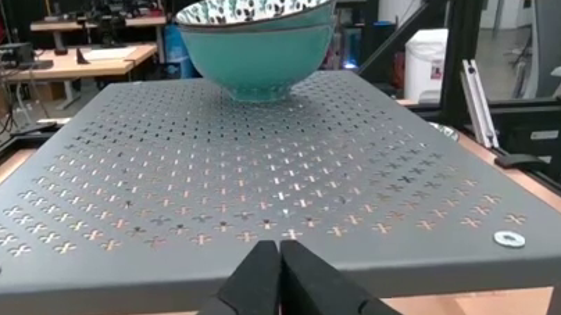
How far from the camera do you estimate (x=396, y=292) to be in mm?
141

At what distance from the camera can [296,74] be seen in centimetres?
33.0

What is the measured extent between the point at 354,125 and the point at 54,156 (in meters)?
0.172

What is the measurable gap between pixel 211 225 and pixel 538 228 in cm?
11.3

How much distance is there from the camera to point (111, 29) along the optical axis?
2.607m

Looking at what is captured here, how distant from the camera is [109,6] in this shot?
4.776m

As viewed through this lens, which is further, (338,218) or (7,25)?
(7,25)

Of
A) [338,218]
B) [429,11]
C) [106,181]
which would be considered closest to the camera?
[338,218]

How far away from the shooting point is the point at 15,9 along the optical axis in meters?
4.887

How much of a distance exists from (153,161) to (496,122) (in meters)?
0.713

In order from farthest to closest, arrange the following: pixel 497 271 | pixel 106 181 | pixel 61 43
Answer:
pixel 61 43
pixel 106 181
pixel 497 271

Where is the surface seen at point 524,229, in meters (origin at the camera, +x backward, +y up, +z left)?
(-0.158, -0.025, -0.082)

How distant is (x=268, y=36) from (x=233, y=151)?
97mm

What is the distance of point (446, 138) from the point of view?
24.6cm

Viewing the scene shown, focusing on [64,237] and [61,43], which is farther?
[61,43]

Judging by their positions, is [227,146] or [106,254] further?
[227,146]

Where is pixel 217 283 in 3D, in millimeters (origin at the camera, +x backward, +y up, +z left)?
(-135, -39, 20)

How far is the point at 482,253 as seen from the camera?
14.5 cm

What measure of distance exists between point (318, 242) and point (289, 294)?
0.067 m

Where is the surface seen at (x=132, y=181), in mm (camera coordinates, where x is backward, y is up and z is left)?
(-206, -11, 70)

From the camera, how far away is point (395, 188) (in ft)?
0.629

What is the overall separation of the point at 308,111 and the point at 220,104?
0.067 meters

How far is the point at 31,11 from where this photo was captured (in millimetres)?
4901
